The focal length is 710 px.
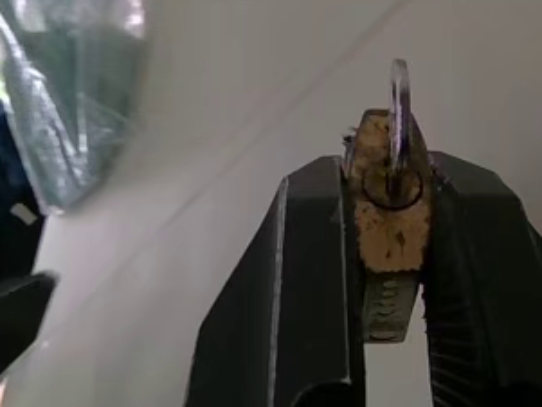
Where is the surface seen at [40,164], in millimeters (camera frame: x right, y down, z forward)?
(-156, -27, 491)

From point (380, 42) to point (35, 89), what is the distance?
322 mm

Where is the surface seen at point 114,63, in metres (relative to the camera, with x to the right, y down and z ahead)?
(-0.105, -0.094, 0.477)

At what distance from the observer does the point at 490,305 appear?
65 mm

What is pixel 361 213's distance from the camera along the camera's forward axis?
8.2 centimetres

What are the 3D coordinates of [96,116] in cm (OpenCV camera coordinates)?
(-11.5, -5.9, 47.5)

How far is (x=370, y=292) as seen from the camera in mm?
83

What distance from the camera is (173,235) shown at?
346 mm

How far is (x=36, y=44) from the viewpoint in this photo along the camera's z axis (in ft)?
1.59

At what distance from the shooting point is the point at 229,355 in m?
0.07

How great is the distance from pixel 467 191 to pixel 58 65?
44.8 centimetres

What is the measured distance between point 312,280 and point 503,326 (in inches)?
0.71

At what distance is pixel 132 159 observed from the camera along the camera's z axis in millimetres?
437

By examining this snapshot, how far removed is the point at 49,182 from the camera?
0.49 m

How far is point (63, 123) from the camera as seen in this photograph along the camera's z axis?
48.0 centimetres
